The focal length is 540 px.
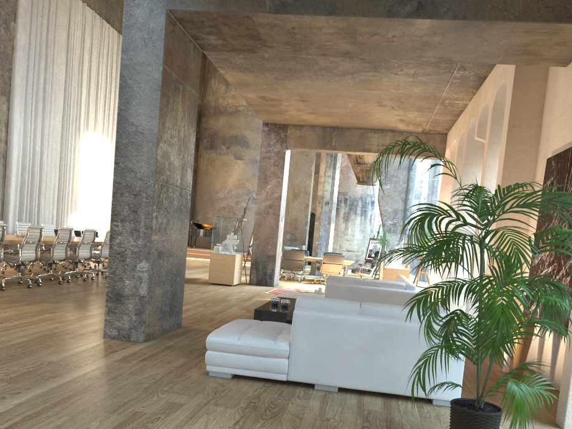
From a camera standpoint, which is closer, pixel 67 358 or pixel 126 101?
pixel 67 358

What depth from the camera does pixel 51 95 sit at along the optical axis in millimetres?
18273

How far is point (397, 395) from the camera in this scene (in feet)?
13.9

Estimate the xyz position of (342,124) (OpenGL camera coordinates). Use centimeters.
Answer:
(127, 200, -1261)

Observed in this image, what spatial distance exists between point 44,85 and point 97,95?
11.0 ft

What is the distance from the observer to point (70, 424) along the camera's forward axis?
3.01 m

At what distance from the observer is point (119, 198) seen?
218 inches

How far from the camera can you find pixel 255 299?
10.0 m

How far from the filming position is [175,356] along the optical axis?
4.94 meters

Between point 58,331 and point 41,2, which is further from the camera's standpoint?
point 41,2

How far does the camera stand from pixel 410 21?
208 inches

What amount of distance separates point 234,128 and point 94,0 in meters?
8.44

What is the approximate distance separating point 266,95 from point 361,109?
75.5 inches

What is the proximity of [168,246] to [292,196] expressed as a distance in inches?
562

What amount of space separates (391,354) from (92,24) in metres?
19.9

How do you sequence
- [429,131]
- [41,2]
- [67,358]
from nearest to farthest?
[67,358]
[429,131]
[41,2]

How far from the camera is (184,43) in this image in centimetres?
610

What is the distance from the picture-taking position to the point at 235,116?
27319mm

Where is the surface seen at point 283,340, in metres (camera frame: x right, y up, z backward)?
(-0.02, -1.01, -4.29)

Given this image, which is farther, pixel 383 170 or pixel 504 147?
pixel 383 170

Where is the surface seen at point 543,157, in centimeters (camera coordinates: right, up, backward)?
(297, 64, -639)

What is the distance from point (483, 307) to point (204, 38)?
4626 millimetres

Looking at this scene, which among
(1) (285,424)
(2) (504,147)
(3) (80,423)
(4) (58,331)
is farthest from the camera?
(2) (504,147)
